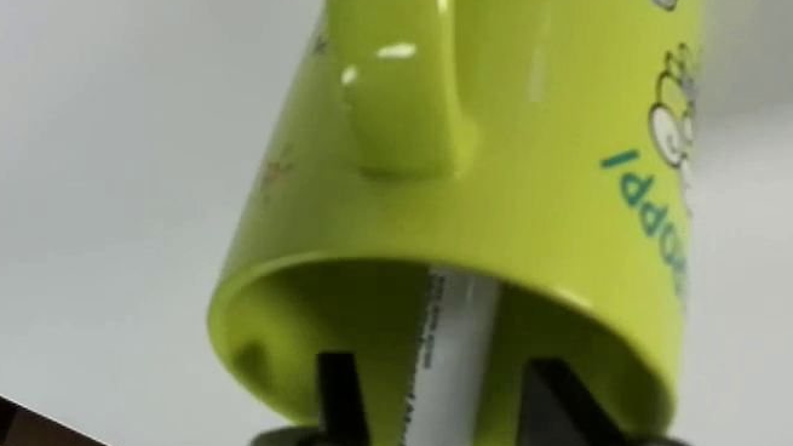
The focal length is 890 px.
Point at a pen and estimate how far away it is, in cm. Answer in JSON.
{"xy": [452, 366], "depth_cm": 17.9}
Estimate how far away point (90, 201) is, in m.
0.331
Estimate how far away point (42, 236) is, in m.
0.366
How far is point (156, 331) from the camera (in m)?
0.415
